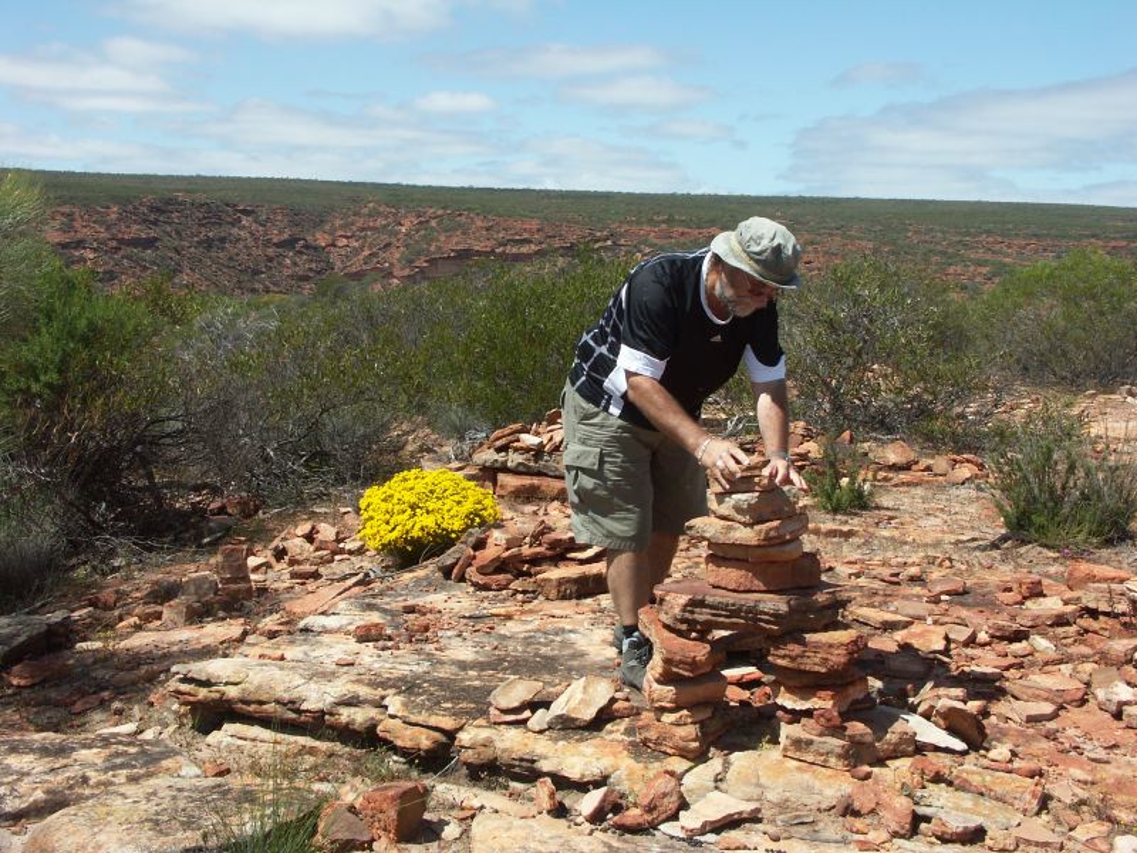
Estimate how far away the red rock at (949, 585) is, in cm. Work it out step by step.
Edge pixels: (927, 589), (966, 584)
Actual size ≈ 20.4 cm
Apparent size = √((966 − 927)² + (589 − 584)²) = 39 px
Focal length ≈ 1110 px
Distance from the camera = focal length × actual size ÷ apparent size = 1110 × 20.4 ÷ 39 = 580.6 cm
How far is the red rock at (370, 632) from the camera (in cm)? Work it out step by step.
Edge pixels: (352, 633), (387, 631)
Actual size ≈ 16.6 cm
Apparent size = √((387 − 352)² + (633 − 631)²) = 35 px
Distance from the camera = focal length × actual size ÷ apparent size = 1110 × 16.6 ÷ 35 = 526.5 cm
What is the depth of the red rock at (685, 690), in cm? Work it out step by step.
Edge pixels: (642, 692), (726, 688)
Actual size ≈ 29.5 cm
Apparent size = √((726 − 642)² + (692 − 688)²) = 84 px
Distance from the camera = focal length × actual size ÷ apparent size = 1110 × 29.5 ÷ 84 = 389.8 cm
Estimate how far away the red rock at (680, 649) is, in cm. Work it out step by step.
Edge pixels: (639, 612), (721, 663)
Actual size ≈ 33.7 cm
Apparent size = √((721 − 639)² + (663 − 612)²) = 97 px
Distance from the camera = focal length × actual size ÷ apparent size = 1110 × 33.7 ÷ 97 = 385.6 cm
